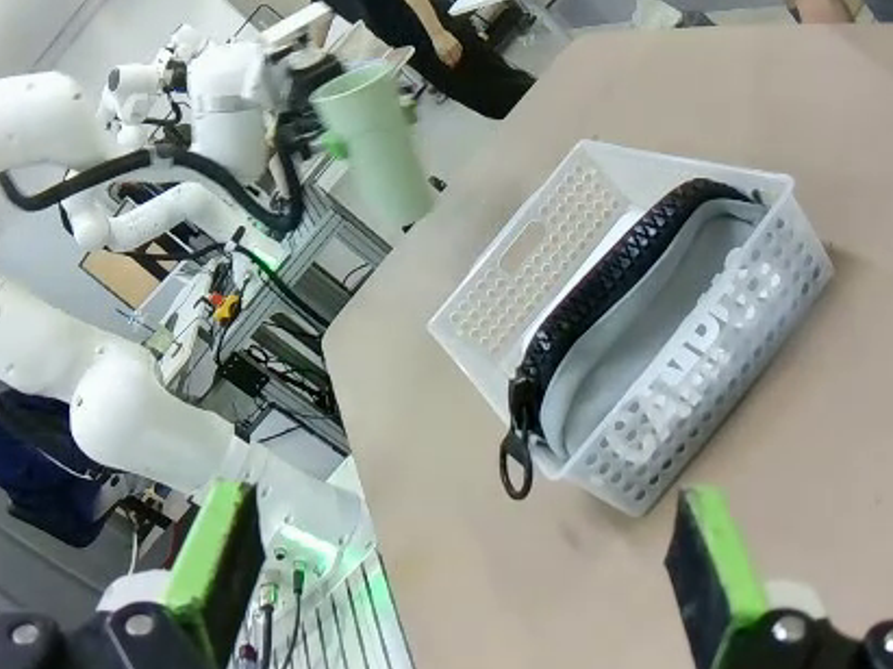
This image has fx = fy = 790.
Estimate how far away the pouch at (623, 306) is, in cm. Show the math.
Actual size: about 20.9 cm
Opposite edges: (500, 462), (721, 183)
Size in pixels = sqrt((721 - 500)^2 + (462 - 183)^2) = 356 px
Distance = focal length * actual size / size in pixels = 790 * 20.9 / 356 = 46.4 cm
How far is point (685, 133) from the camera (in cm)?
68.9
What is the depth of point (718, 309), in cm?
39.9
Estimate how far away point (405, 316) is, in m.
0.933
